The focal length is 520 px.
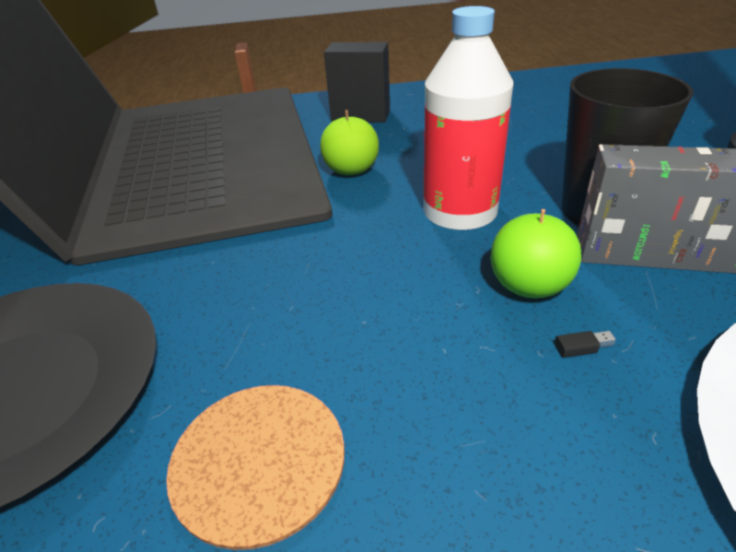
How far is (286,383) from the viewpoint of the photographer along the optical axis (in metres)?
0.34

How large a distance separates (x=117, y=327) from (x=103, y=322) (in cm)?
1.5

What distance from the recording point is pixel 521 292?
0.37m

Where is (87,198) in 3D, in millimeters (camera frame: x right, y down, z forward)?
(-279, -77, 511)

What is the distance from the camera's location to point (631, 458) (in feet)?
0.93

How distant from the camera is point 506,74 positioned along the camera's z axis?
397 mm

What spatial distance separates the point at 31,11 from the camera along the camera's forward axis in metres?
0.58

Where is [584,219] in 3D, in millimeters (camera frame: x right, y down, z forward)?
(175, -45, 417)

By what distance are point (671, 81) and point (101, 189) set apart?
534 millimetres

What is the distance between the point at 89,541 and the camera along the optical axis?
26.6cm

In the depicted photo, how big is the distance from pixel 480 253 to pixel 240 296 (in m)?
0.20

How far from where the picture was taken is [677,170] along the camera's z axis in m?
0.35

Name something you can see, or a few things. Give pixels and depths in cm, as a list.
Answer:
- bottle [466, 125]: 40.0 cm
- laptop [139, 157]: 58.7 cm
- box [358, 80]: 62.3 cm
- coaster [255, 467]: 28.8 cm

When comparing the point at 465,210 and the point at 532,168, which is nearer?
the point at 465,210

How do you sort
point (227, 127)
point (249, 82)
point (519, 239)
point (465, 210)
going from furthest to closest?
point (249, 82)
point (227, 127)
point (465, 210)
point (519, 239)

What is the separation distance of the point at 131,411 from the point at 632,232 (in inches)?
14.78

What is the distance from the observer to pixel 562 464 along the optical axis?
283 millimetres

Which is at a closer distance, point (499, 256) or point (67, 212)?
point (499, 256)
